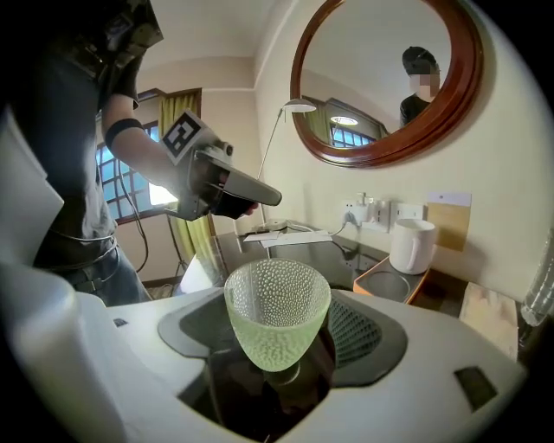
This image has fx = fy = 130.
Find the depth of the point at x=388, y=274. Give it in centimeters. -> Approx. 20.0 centimeters
In this image, is the point at x=250, y=134 over 200 centimeters away from the camera? -> No
Can you measure the point at x=351, y=254 to the point at x=285, y=271, in centimeters? -> Approx. 31.1 centimeters
